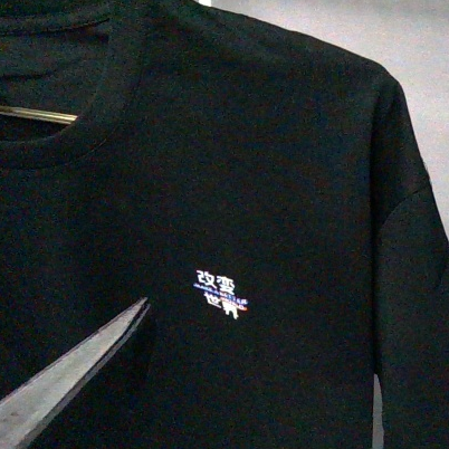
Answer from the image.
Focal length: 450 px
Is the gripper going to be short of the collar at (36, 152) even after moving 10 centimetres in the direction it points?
Yes
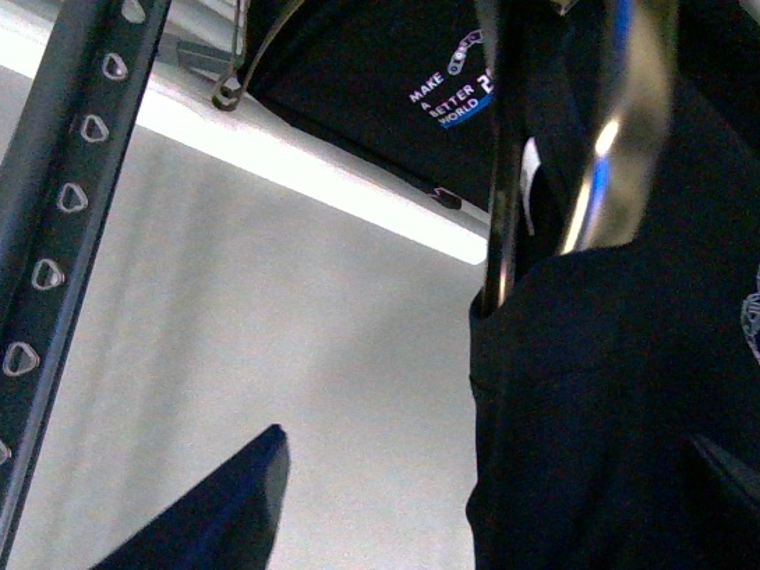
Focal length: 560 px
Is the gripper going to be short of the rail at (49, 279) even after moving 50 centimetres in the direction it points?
No
